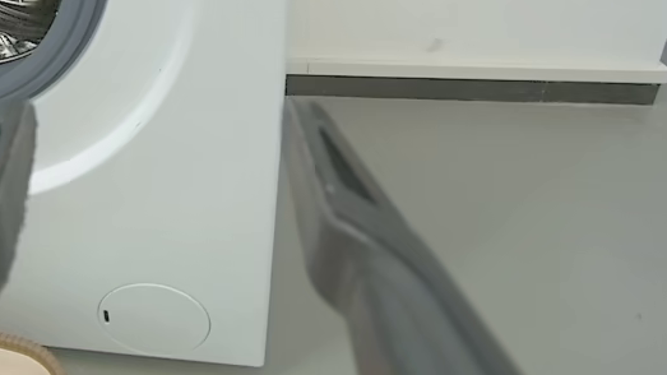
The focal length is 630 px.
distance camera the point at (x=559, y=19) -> 112.5 cm
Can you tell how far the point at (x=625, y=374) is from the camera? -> 80.1 cm
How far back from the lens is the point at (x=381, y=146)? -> 107.3 cm
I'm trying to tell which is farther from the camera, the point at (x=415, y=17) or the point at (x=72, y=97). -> the point at (x=415, y=17)
